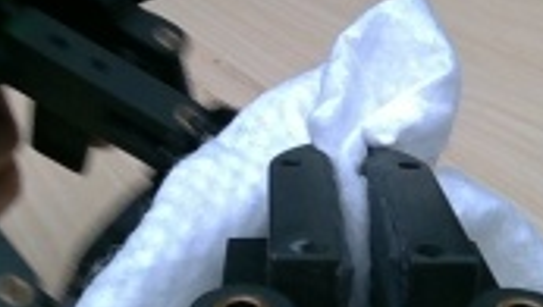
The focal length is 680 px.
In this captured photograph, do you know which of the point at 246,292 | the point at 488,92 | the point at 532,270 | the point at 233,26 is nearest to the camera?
the point at 246,292

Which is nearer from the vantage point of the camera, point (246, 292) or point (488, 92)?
point (246, 292)

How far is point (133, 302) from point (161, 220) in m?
0.01

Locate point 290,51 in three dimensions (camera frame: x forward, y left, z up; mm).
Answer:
(433, -12, 65)

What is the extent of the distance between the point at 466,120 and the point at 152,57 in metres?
0.23

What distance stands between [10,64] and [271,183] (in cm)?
9.5

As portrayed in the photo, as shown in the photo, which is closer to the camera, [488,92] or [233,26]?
[488,92]

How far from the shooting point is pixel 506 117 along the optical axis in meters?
0.35

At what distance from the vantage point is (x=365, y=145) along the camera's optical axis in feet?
0.32

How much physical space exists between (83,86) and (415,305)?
0.10 metres

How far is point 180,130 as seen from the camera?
154 millimetres

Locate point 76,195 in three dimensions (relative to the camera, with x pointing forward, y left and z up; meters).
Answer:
(0.342, 0.097, -0.021)

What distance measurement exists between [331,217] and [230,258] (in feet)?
0.04

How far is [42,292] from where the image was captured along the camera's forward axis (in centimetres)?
12.7

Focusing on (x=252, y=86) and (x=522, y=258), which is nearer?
(x=522, y=258)

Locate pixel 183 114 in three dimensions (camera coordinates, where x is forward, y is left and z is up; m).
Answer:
(0.155, 0.020, 0.009)

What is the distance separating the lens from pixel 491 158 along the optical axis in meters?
0.33

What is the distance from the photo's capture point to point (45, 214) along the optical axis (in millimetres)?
333

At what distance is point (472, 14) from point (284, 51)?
0.415 feet

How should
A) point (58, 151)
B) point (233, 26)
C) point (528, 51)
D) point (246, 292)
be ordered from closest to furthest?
point (246, 292)
point (58, 151)
point (528, 51)
point (233, 26)

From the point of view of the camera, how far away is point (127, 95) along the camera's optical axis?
15.2 cm

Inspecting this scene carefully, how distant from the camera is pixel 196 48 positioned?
0.45 meters

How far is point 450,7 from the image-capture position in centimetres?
45.3
